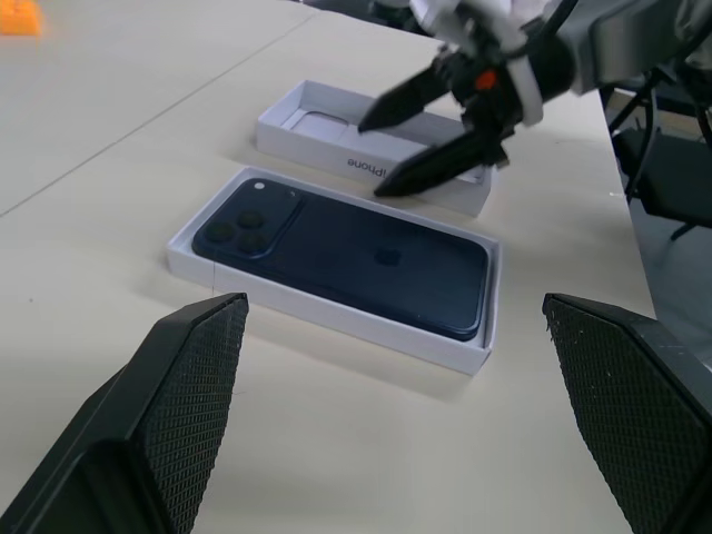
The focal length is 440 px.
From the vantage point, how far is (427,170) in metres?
0.275

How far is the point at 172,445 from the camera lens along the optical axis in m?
0.064

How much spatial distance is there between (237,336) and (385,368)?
121mm

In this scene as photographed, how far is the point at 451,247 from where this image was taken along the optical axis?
250mm

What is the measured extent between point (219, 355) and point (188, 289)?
14.6 cm

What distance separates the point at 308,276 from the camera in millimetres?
218

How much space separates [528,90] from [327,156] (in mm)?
137

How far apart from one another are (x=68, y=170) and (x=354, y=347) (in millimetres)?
212

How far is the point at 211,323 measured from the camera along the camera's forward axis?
3.23 inches

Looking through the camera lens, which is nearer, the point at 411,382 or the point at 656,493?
the point at 656,493

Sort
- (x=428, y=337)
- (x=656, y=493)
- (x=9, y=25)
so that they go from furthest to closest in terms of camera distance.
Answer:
(x=9, y=25), (x=428, y=337), (x=656, y=493)

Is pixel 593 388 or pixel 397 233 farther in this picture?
pixel 397 233

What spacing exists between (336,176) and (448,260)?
0.118 meters

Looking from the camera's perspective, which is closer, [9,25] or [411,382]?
[411,382]

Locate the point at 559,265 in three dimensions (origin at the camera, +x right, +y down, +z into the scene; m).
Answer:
(0.135, -0.002, 0.289)

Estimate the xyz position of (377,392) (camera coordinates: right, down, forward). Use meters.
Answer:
(0.010, 0.056, 0.198)

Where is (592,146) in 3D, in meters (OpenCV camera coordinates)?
(0.235, -0.122, 0.429)

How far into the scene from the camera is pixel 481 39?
233 millimetres

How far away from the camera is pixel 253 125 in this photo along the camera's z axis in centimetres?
34.7

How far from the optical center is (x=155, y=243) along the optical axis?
23.7 centimetres

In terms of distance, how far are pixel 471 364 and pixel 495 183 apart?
188mm

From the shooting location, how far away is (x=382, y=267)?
22.9cm

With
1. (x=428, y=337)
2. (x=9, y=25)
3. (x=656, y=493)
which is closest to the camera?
(x=656, y=493)
